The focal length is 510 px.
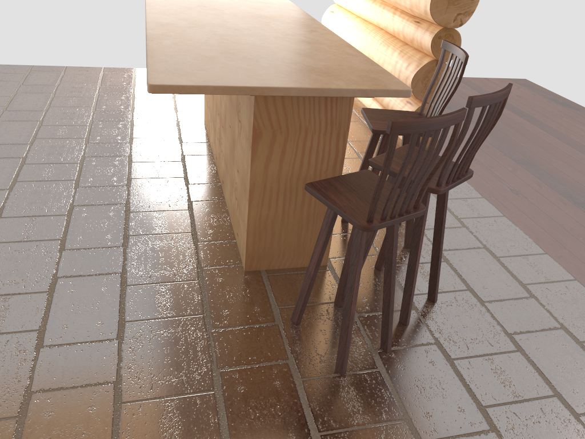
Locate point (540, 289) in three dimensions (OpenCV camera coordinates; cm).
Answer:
(159, 45, 324)

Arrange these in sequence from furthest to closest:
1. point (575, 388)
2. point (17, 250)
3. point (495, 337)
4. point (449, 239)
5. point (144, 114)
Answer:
point (144, 114)
point (449, 239)
point (17, 250)
point (495, 337)
point (575, 388)

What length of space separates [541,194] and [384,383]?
283 centimetres

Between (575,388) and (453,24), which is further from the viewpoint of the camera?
(453,24)

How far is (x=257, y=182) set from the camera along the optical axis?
111 inches

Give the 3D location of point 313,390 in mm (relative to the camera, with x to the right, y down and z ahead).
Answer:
(98, 805, 2384)

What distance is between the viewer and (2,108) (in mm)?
4966

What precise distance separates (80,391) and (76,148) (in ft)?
8.75

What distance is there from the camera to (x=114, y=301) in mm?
2775

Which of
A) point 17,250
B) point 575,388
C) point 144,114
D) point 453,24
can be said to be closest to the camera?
point 575,388

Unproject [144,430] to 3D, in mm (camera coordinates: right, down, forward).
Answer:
(-619, 884, 2122)

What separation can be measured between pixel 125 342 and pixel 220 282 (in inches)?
26.3

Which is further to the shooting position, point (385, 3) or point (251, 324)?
point (385, 3)

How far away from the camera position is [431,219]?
389cm

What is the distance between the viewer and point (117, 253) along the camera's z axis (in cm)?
314

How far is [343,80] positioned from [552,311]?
1922 mm

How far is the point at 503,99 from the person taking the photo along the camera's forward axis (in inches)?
90.0

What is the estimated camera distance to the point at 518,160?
5084mm

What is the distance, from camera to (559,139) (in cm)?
572

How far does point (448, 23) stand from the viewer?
4390 mm

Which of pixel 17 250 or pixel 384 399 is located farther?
pixel 17 250

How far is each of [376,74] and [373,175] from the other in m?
0.52

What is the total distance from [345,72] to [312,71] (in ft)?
0.55
